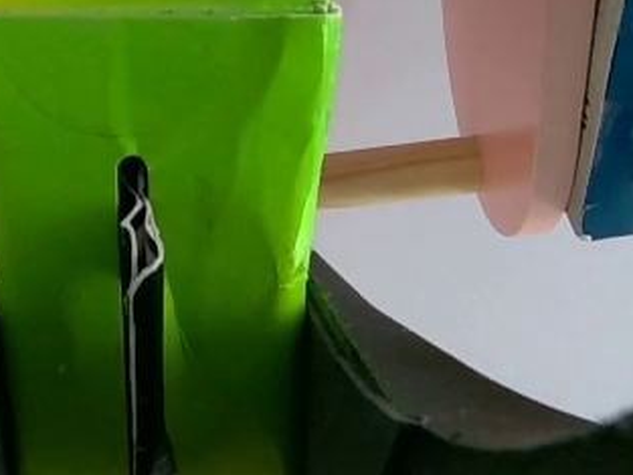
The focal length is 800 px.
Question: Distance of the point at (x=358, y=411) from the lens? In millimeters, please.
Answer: ~82mm.

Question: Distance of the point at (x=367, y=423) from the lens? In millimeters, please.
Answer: ~79mm.

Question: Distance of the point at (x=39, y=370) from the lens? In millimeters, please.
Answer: ~112mm.

